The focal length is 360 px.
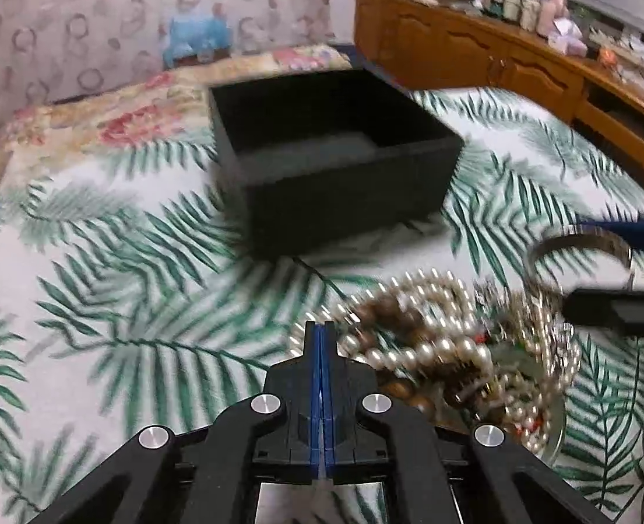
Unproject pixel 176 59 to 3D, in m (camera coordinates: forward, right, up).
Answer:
(1.534, -0.759, 1.041)

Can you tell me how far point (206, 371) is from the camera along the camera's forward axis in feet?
0.498

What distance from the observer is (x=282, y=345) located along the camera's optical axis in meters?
0.163

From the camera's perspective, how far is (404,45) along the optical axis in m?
1.609

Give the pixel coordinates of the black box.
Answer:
(332, 156)

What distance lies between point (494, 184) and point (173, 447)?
270 millimetres

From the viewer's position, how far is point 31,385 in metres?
0.133

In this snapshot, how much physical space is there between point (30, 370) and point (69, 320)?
0.127 feet

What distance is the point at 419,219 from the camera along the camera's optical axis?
22.2cm

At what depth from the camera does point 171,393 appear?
0.143 meters

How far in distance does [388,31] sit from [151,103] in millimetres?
1380

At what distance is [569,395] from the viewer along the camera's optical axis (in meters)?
0.144

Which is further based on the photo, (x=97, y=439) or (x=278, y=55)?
(x=278, y=55)

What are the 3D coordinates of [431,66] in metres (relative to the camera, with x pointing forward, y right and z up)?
(1.503, 0.538, 0.942)

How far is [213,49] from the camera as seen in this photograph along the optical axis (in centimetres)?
156.9

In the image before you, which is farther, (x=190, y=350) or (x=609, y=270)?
(x=609, y=270)

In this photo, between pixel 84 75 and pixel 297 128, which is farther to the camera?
pixel 84 75

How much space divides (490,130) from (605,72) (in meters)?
1.173
